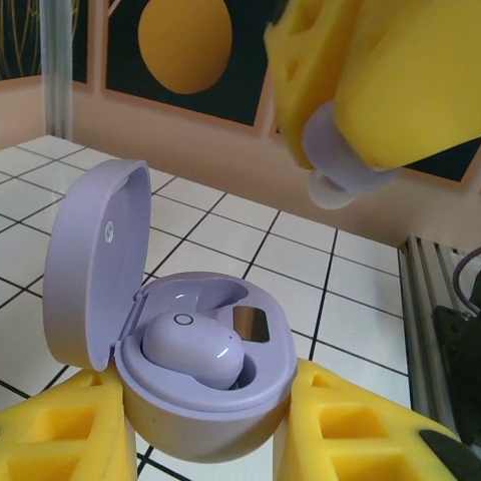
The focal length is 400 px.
1. So how long's the seated earbud near (191, 347)? Roughly is fine.
~21mm.
2. Guess how far the held earbud near (343, 165) is from the lens. Roughly is fine.
~74mm.
3. Tell me the distance from the viewpoint to the charging case. Roughly is fine.
~70mm.
